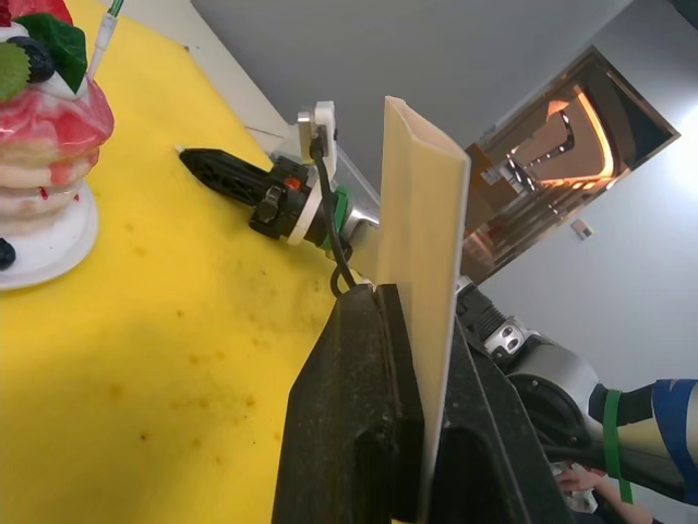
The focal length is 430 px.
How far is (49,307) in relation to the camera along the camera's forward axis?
18.0 centimetres

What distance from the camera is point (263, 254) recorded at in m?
0.340

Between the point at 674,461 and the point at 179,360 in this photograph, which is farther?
the point at 674,461

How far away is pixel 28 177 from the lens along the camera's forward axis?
158 millimetres

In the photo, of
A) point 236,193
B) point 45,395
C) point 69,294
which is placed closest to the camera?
point 45,395

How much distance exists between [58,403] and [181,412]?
5.1cm

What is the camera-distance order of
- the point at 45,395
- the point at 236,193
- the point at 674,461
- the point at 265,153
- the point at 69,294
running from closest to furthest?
the point at 45,395 → the point at 69,294 → the point at 674,461 → the point at 236,193 → the point at 265,153

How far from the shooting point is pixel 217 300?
0.264 meters

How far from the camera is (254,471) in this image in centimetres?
20.3

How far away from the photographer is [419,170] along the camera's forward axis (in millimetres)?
64

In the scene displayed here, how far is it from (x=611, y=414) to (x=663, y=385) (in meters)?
0.039

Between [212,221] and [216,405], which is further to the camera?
[212,221]

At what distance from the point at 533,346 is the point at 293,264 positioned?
0.202m

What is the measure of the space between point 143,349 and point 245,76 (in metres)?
0.643

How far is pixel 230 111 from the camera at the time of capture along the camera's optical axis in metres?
0.499

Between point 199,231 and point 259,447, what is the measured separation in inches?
5.91

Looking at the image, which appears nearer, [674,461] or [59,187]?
[59,187]

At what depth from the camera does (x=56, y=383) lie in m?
0.161

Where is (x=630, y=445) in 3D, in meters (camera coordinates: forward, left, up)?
(0.281, -0.187, -0.120)

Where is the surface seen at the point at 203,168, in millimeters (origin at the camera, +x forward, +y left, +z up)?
(335, 112, 74)

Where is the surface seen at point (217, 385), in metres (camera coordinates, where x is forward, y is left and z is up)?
(0.220, 0.066, -0.063)

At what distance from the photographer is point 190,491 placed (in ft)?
0.566

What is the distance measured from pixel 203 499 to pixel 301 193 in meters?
0.222
